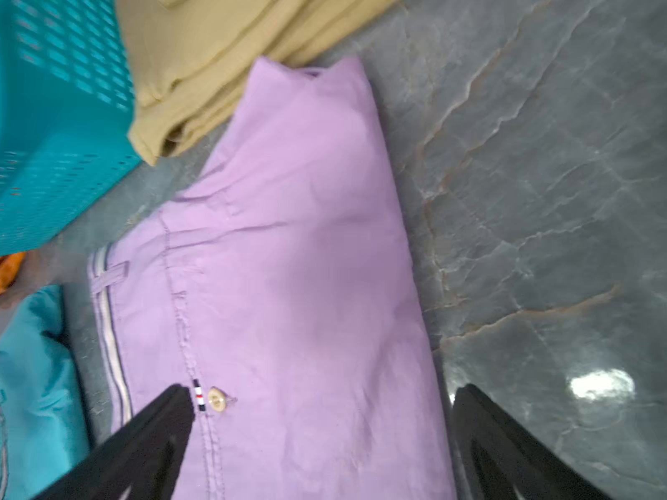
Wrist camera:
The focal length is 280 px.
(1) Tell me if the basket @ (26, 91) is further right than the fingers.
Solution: no
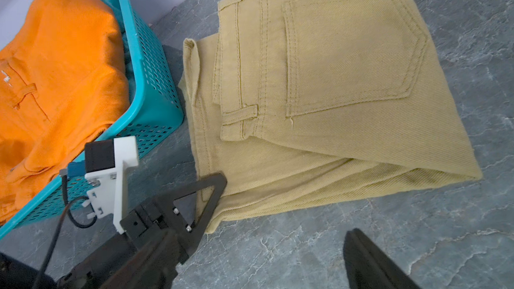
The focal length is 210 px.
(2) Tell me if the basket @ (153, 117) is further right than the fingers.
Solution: no
